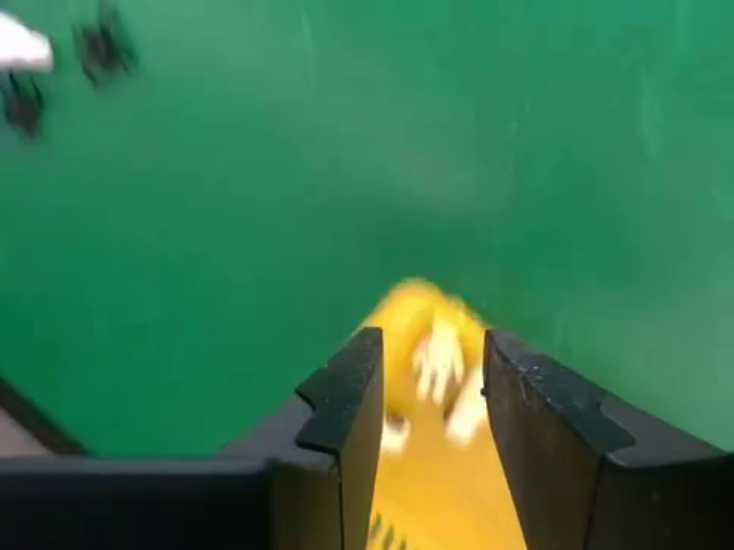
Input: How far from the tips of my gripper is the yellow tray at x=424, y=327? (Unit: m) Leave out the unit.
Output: 0.076
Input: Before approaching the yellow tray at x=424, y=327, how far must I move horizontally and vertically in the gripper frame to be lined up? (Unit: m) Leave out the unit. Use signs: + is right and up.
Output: [-0.001, -0.029]
